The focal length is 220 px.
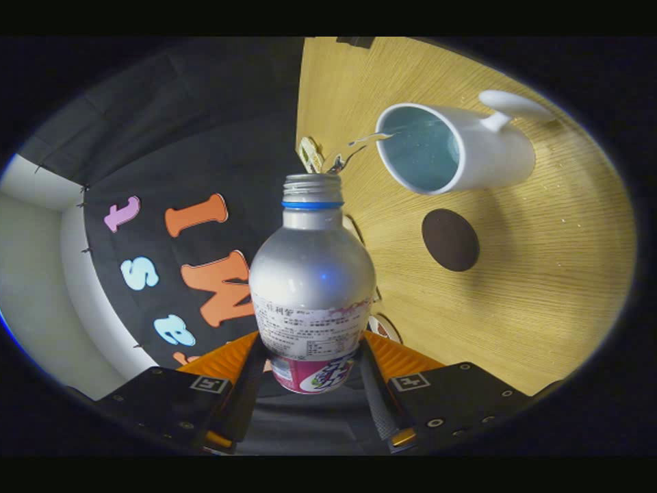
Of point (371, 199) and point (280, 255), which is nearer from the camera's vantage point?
point (280, 255)

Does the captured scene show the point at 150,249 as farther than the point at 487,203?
Yes

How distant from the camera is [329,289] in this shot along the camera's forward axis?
86 mm

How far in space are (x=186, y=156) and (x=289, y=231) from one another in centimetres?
88.1

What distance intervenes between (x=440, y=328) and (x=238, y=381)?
0.965 ft

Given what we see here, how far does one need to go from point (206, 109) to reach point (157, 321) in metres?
1.03

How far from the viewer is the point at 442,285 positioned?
25.0 centimetres

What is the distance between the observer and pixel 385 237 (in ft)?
1.20

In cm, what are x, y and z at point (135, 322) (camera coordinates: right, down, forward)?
(-84.0, 38.0, 66.0)

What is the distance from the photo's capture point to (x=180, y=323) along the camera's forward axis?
28.25 inches

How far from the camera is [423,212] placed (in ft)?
0.78

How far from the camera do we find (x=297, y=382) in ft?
0.36

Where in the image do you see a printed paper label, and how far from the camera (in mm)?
[313, 333], 91 mm

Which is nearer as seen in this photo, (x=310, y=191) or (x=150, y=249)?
(x=310, y=191)

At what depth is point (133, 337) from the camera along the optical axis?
25.83 inches

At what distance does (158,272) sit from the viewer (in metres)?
0.69

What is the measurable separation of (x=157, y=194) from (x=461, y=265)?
3.130ft

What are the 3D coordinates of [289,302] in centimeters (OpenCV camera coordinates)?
(-1.5, 2.6, 8.6)

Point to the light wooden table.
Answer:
[530,315]
